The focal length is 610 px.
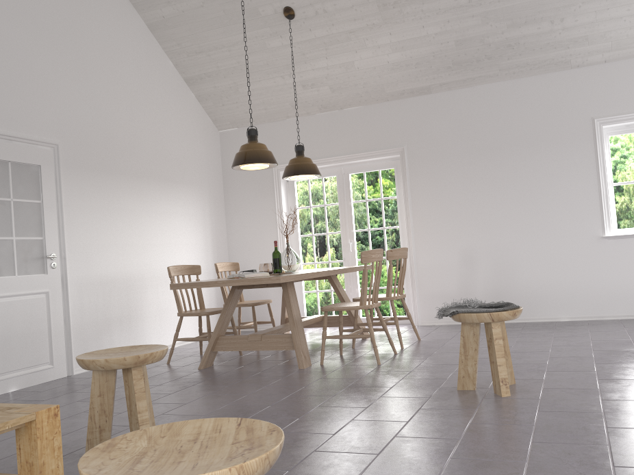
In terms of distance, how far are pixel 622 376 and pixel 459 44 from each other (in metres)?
3.94

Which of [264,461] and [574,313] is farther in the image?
[574,313]

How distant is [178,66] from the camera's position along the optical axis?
722cm

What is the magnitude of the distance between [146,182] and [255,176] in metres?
1.63

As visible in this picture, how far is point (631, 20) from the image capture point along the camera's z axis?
5787 millimetres

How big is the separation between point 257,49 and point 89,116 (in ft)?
6.66

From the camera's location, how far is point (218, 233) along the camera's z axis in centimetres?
781

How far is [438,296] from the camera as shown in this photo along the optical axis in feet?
22.6

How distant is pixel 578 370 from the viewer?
12.9 feet

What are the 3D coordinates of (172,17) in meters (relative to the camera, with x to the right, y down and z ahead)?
(-1.58, -2.40, 6.66)

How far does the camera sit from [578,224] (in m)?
6.32

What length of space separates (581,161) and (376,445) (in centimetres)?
470

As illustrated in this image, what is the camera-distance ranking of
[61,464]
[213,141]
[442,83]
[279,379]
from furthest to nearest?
[213,141], [442,83], [279,379], [61,464]

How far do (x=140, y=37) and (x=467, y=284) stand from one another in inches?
178

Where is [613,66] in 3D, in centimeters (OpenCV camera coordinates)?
(305, -175, 619)

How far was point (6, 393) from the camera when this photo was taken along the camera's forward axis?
4.79 metres

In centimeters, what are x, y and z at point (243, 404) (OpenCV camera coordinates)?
(-45, 103, 373)

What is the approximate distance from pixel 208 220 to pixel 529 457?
227 inches

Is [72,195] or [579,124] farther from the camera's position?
[579,124]

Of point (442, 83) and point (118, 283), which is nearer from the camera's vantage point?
point (118, 283)

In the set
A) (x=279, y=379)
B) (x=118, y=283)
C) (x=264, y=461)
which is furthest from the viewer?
(x=118, y=283)

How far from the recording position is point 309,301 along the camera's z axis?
7757 millimetres

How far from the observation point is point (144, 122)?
21.7 ft
